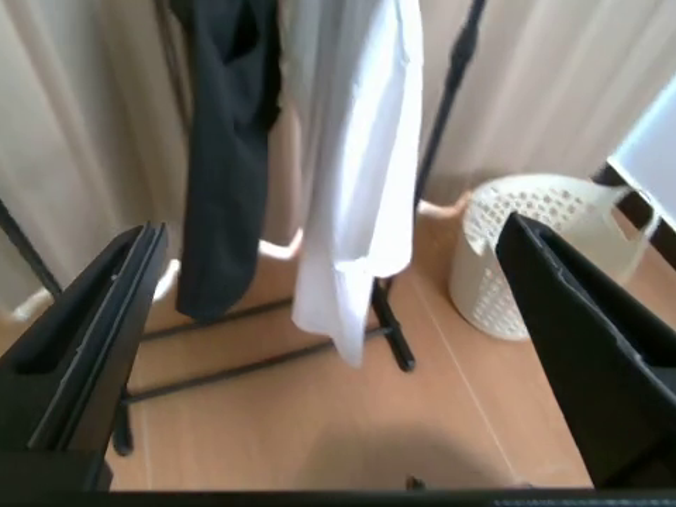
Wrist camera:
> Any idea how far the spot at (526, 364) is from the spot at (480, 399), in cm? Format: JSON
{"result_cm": 17.6}
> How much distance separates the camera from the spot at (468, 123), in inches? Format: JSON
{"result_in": 50.1}
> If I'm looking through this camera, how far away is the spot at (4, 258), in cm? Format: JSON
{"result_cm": 101.7}
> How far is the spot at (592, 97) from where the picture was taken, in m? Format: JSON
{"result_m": 1.358}
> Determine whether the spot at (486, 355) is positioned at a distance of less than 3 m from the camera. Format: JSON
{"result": true}
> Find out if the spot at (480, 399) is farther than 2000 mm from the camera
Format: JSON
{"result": false}
